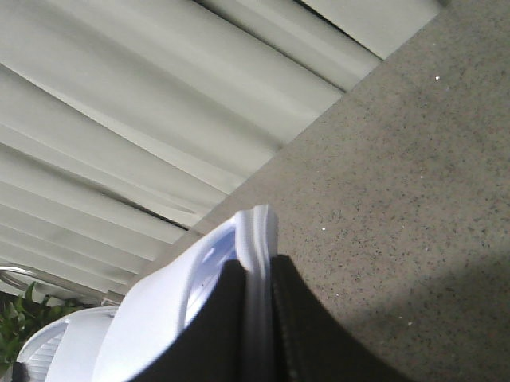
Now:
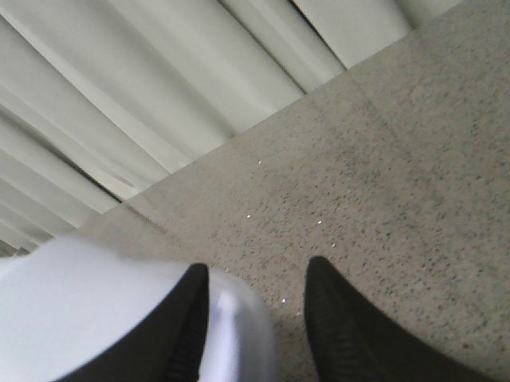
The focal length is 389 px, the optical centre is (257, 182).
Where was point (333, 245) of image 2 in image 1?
[426, 248]
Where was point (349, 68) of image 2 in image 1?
[385, 58]
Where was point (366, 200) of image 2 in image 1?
[447, 198]
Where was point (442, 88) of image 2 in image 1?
[496, 66]
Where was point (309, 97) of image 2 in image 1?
[350, 95]
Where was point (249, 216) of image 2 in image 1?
[324, 228]
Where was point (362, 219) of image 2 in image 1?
[448, 218]
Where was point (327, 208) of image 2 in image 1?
[407, 210]
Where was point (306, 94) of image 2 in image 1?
[346, 93]
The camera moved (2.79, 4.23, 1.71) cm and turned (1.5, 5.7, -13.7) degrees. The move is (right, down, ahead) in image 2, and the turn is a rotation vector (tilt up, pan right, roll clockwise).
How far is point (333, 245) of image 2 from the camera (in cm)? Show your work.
In image 1: (426, 248)
Lens distortion: small
With the camera's turn undone = (426, 248) rotated by (-1.5, -5.7, 13.7) degrees = (362, 289)
Parallax in y = 289 − 245 = 44 px
Pixels from centre = 289 − 182 = 107 px
Depth = (focal length × move down − pixels from centre × move ahead) / parallax = (389 × 4.23 − 107 × 1.71) / 44 = (1645.47 − 182.97) / 44 = 1462.5 / 44 = 33.2 cm
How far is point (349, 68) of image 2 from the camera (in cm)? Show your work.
In image 1: (385, 58)
Lens distortion: small
With the camera's turn undone = (385, 58) rotated by (-1.5, -5.7, 13.7) degrees = (366, 101)
Parallax in y = 101 − 68 = 33 px
Pixels from centre = 101 − 182 = -81 px
Depth = (focal length × move down − pixels from centre × move ahead) / parallax = (389 × 4.23 − (-81) × 1.71) / 33 = (1645.47 − (-138.51)) / 33 = 1783.98 / 33 = 54.1 cm
